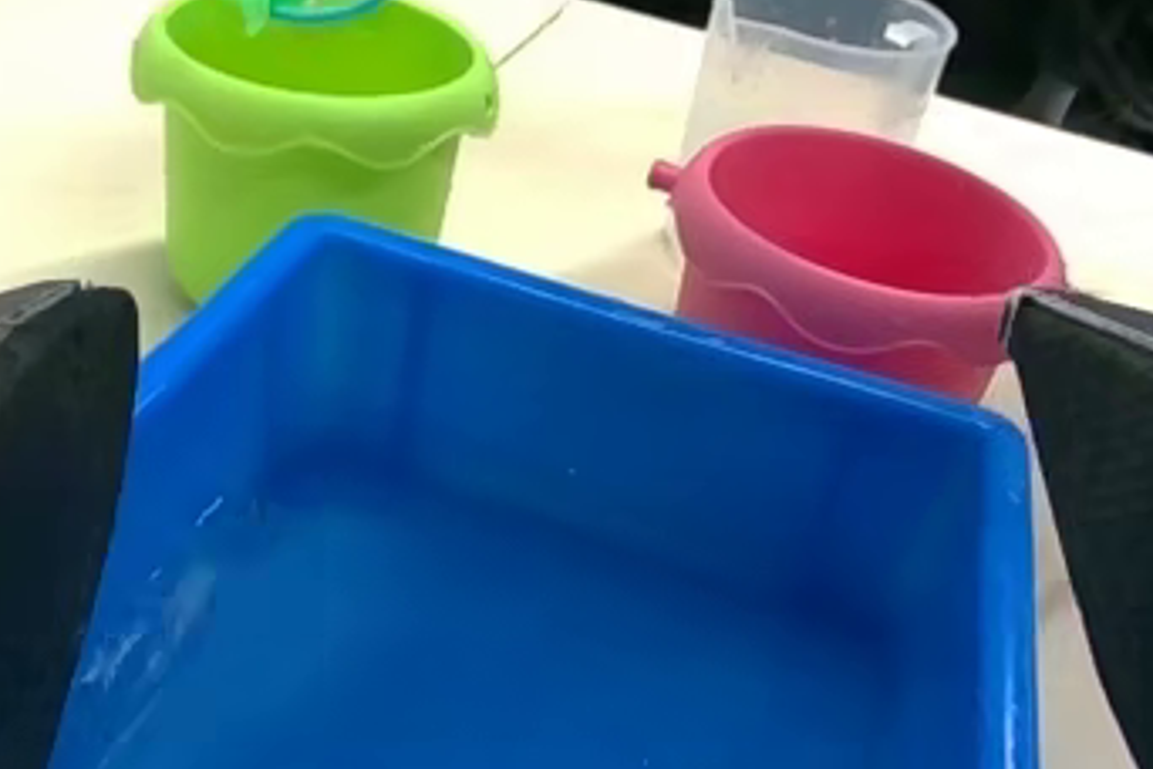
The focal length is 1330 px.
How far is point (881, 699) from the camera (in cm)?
32.0
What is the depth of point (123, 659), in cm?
29.1
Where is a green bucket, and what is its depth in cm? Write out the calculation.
Location: (348, 119)
Endpoints: (167, 153), (497, 85)
Span in pixels = sqrt((497 - 167)**2 + (153 - 85)**2) = 337 px
Physical span ~ 10.8 cm
Distance from the camera = focal length * physical span / span in pixels = 1330 * 10.8 / 337 = 42.6 cm
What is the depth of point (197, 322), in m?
0.31
